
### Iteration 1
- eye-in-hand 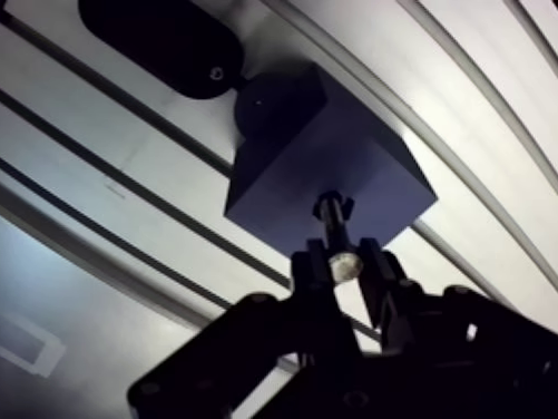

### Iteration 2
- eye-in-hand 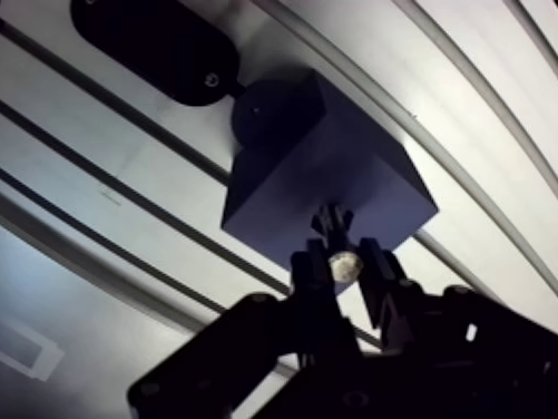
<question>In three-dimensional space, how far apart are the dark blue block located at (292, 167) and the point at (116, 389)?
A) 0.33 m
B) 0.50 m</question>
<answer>A) 0.33 m</answer>
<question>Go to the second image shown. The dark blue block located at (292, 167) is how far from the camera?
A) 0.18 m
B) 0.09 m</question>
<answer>A) 0.18 m</answer>
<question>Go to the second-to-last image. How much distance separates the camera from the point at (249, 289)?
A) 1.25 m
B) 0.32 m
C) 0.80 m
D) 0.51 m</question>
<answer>B) 0.32 m</answer>
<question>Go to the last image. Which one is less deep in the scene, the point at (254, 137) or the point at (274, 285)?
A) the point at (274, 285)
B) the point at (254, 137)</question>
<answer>B) the point at (254, 137)</answer>
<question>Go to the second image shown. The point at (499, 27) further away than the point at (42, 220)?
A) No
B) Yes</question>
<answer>A) No</answer>
